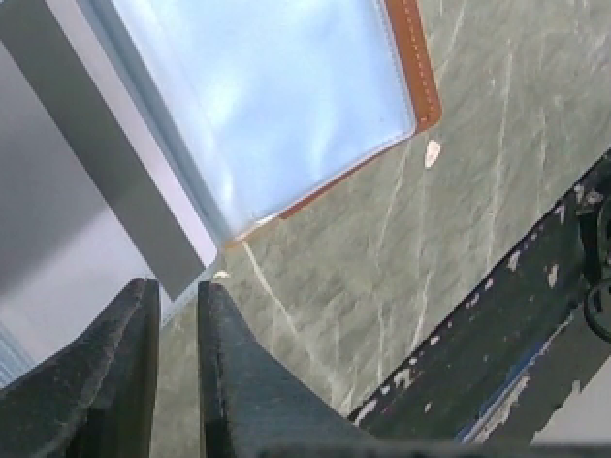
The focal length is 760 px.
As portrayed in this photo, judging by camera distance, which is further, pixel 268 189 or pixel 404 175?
pixel 404 175

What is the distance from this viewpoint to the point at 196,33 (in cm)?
17.4

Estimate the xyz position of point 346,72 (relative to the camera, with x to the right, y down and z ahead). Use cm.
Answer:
(1.0, -4.0, 19.7)

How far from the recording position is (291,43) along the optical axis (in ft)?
0.609

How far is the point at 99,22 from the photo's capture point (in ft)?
0.527

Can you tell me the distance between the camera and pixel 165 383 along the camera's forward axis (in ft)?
0.714

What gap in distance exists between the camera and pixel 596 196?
38.1cm

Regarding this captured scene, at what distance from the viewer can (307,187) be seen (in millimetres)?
212

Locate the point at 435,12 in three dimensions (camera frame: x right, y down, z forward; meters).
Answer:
(0.044, -0.075, 0.268)

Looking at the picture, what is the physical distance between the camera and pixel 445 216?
0.994ft

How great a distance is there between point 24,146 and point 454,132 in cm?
18.2

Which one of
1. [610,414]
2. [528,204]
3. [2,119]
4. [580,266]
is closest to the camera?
[2,119]

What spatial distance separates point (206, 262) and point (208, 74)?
5.0 centimetres

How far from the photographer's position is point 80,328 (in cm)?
17.6

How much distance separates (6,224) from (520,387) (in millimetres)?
283

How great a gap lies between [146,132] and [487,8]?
0.545 feet

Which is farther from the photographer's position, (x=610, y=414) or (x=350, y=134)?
(x=610, y=414)

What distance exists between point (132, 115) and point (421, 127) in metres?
0.090

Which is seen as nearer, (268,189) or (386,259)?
(268,189)

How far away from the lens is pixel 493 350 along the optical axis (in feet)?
1.163

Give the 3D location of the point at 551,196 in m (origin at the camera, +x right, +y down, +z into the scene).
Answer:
(0.111, -0.015, 0.364)

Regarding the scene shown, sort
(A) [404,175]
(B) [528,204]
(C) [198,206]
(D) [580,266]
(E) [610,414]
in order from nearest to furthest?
1. (C) [198,206]
2. (A) [404,175]
3. (B) [528,204]
4. (D) [580,266]
5. (E) [610,414]

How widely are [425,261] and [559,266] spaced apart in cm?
11.4
